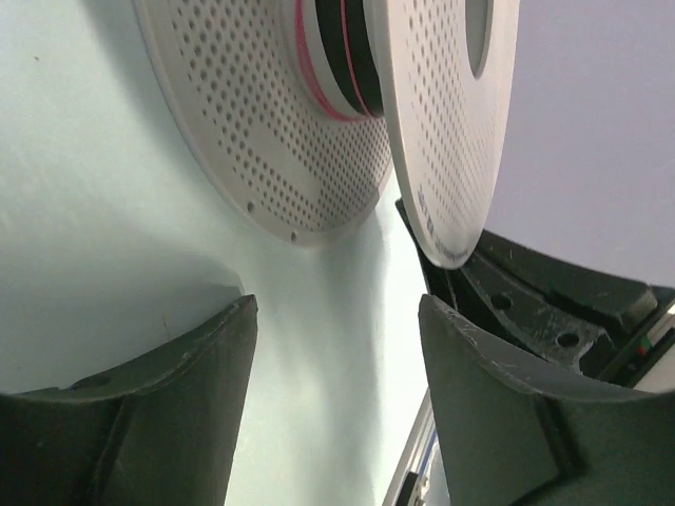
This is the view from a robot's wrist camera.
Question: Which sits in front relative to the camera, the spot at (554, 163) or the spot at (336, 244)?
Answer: spot at (336, 244)

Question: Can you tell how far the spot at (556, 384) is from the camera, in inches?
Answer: 2.9

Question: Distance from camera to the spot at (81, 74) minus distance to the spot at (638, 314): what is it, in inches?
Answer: -2.9

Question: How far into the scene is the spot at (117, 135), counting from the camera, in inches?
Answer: 3.8

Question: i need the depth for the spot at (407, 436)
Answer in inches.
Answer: 15.0

